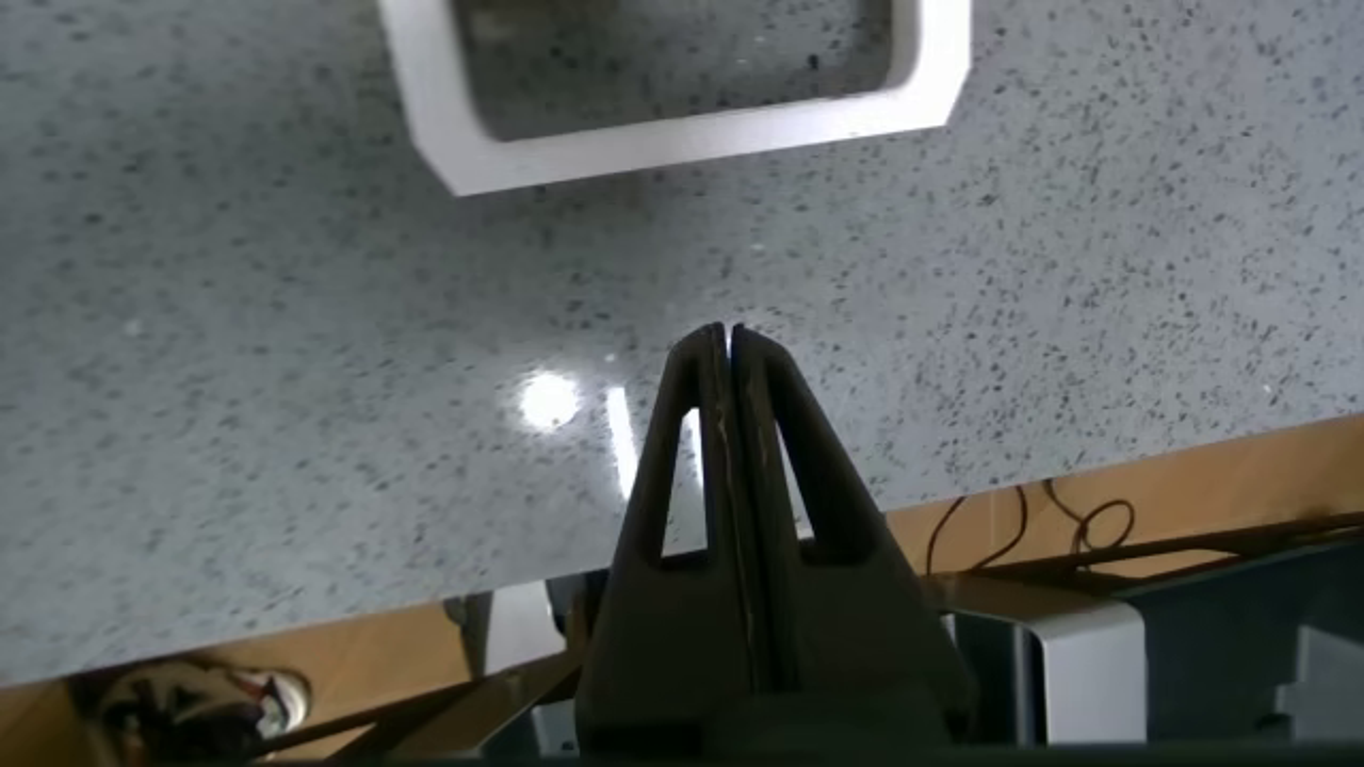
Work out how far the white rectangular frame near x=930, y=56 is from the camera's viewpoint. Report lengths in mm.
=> around 177 millimeters
